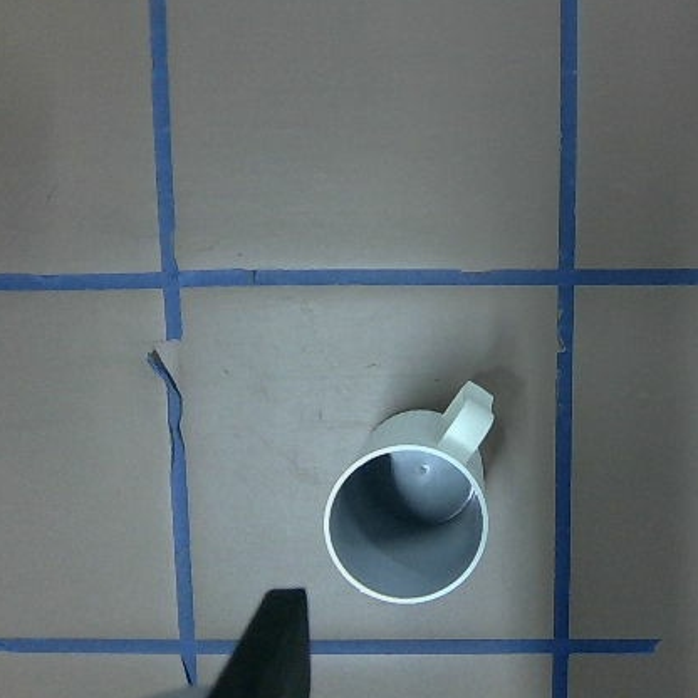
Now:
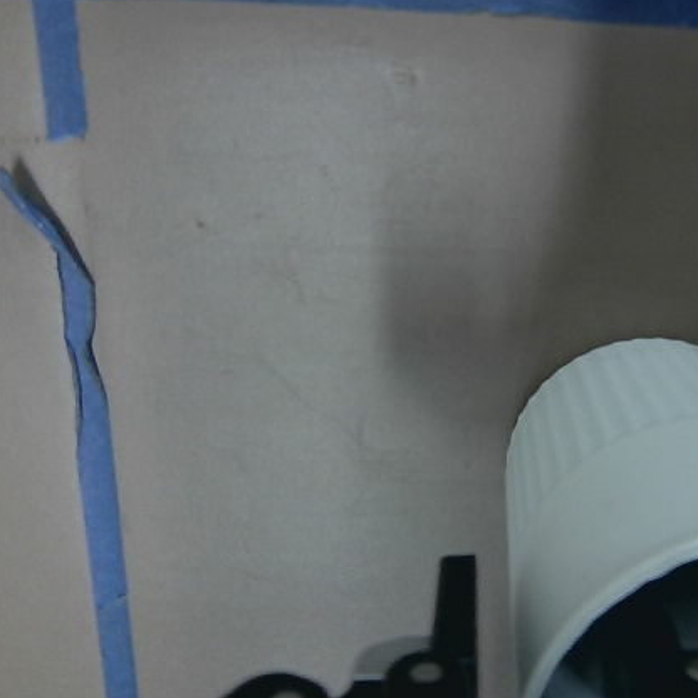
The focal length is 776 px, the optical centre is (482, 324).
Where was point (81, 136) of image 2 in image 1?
[179, 339]
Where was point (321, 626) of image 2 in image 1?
[280, 559]
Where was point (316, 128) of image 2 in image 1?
[272, 330]
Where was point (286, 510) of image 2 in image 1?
[262, 499]
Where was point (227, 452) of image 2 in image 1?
[236, 471]
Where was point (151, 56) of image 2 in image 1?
[208, 307]
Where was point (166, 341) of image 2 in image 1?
[211, 421]
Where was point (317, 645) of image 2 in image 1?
[278, 569]
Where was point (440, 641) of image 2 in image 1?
on the gripper
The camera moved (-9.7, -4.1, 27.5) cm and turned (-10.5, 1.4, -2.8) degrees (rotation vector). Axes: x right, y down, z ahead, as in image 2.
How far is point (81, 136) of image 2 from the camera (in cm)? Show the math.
Same point in image 1: (179, 339)
Lens distortion: small
Without the rotation = (179, 339) rotated by (10.5, -1.4, 2.8) degrees = (155, 179)
Disparity in x = 155 - 81 = 74 px
Pixels from centre = 155 - 482 = -327 px
Depth = (focal length * move right - pixels from centre * move ahead) / disparity = (776 * (-9.7) - (-327) * 27.5) / 74 = (-7527.2 - (-8992.5)) / 74 = 1465.3 / 74 = 19.8 cm
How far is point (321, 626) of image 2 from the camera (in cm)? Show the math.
Same point in image 1: (280, 559)
Lens distortion: small
Without the rotation = (280, 559) rotated by (10.5, -1.4, 2.8) degrees = (260, 401)
Disparity in y = 401 - 626 = -225 px
Pixels from centre = 401 - 324 = 77 px
Depth = (focal length * move down - pixels from centre * move ahead) / disparity = (776 * (-4.1) - 77 * 27.5) / (-225) = (-3181.6 - 2117.5) / (-225) = -5299.1 / (-225) = 23.6 cm
